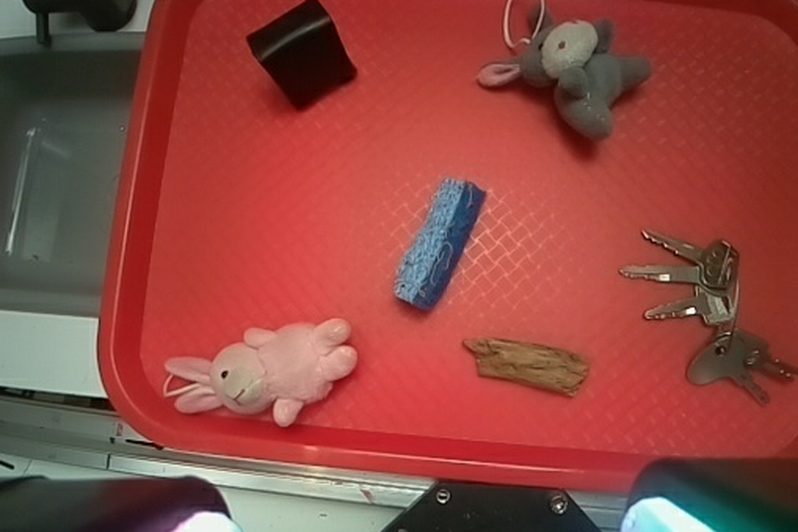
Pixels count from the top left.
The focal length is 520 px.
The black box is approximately 4.2cm in width.
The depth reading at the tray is 29.2cm.
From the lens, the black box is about 26.1cm away.
